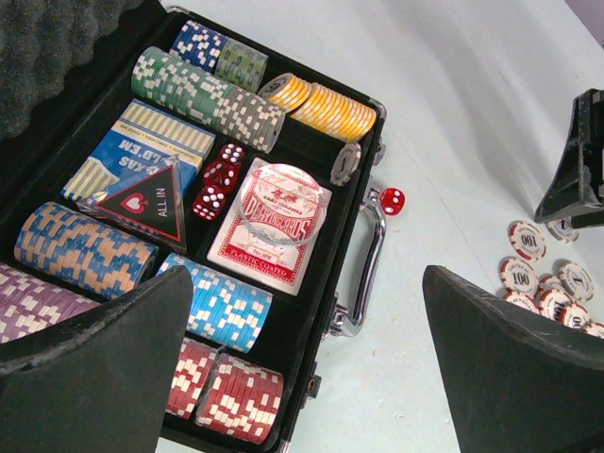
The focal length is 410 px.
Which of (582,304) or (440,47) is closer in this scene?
(582,304)

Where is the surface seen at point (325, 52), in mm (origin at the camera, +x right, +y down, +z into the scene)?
(24, -181, 420)

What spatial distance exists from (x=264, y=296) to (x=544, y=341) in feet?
0.599

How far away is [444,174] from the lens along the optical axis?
15.50 inches

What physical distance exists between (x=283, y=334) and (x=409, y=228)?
0.514 ft

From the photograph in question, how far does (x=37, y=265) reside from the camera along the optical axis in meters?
0.226

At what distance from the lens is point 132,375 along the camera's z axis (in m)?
0.102

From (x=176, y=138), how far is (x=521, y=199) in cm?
33.7

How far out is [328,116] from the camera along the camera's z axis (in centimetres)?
32.9

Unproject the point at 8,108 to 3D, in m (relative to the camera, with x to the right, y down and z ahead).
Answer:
(-0.171, -0.069, 0.237)

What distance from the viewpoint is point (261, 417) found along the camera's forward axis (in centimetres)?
21.4

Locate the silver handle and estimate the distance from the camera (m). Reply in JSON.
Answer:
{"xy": [369, 255], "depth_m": 0.319}

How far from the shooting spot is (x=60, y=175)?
0.842ft

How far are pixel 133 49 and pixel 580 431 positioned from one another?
0.334 m

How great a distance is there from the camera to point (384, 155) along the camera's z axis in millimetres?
382

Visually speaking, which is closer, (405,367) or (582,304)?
(405,367)

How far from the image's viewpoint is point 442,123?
42.5cm
